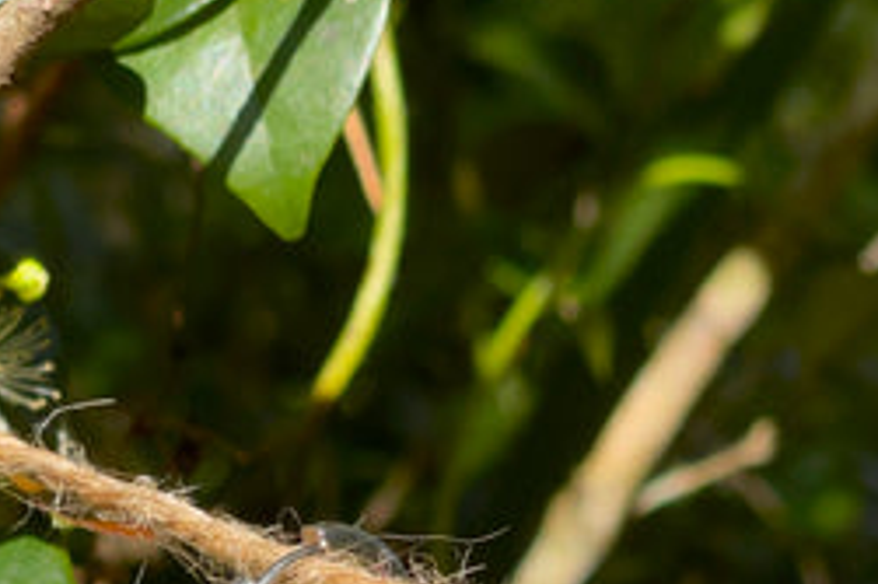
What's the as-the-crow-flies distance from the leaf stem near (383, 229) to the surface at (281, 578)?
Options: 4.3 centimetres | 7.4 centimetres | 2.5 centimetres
7.4 centimetres
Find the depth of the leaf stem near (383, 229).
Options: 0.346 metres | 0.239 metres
0.239 metres
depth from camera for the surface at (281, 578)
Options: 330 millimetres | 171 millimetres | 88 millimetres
171 millimetres
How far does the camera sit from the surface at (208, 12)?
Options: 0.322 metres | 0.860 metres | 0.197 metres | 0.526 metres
0.197 metres
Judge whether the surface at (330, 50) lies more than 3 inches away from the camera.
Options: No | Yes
Yes
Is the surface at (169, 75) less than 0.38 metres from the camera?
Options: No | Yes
Yes
